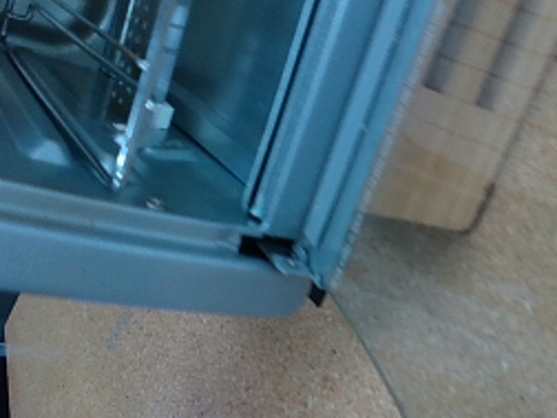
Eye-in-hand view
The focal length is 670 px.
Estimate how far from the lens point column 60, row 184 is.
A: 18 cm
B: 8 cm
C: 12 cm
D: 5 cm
A: 18 cm
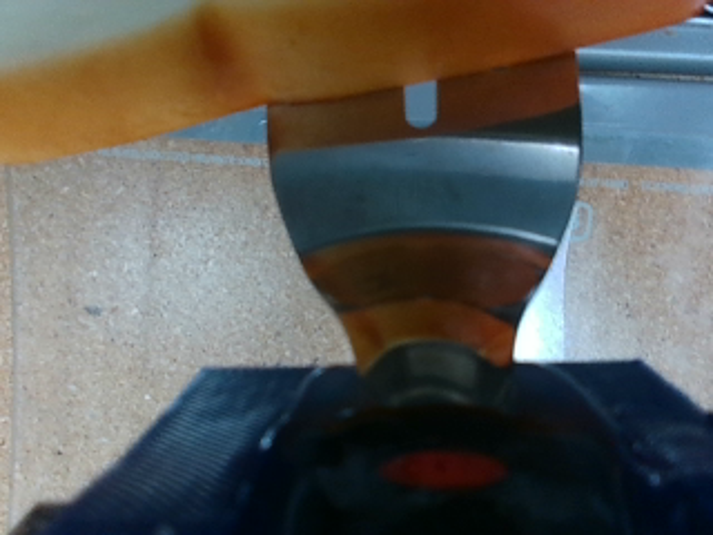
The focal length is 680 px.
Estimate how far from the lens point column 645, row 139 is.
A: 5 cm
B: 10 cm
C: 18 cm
C: 18 cm
